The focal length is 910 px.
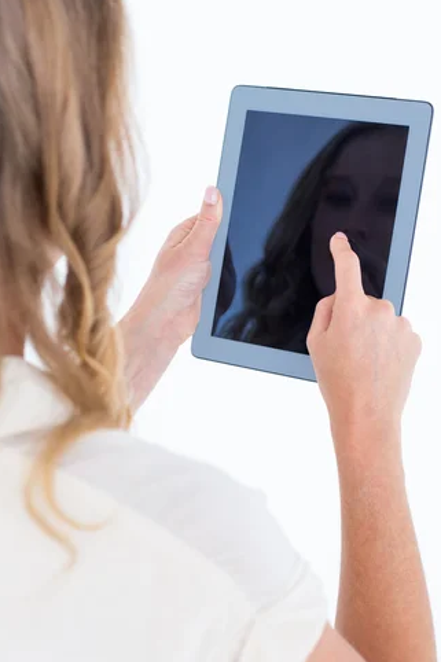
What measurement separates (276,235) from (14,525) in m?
0.55

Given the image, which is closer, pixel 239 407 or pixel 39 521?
pixel 39 521

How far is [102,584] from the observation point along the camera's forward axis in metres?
0.50

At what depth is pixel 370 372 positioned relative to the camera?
79 centimetres

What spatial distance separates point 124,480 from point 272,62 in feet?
3.87

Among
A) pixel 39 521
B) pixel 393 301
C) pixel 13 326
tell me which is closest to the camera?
pixel 39 521

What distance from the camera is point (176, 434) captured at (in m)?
1.64

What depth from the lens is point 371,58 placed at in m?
1.46

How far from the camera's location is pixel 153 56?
163 cm

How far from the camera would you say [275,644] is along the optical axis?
500 mm

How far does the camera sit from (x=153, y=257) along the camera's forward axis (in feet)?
5.33

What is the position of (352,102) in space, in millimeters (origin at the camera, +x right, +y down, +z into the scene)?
(136, -236, 934)

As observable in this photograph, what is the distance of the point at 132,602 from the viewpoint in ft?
1.63

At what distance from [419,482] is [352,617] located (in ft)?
2.76

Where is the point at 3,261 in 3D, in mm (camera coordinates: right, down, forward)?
(-130, -42, 540)

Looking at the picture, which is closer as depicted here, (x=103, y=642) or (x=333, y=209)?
(x=103, y=642)

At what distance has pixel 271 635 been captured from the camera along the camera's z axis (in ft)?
1.64

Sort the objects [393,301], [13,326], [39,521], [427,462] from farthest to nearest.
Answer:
1. [427,462]
2. [393,301]
3. [13,326]
4. [39,521]

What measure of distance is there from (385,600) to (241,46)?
3.77 feet

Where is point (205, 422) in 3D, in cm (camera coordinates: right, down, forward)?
(-3, 16, 162)

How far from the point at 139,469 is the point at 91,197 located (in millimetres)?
179

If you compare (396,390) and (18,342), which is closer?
(18,342)

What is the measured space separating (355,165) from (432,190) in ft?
1.74
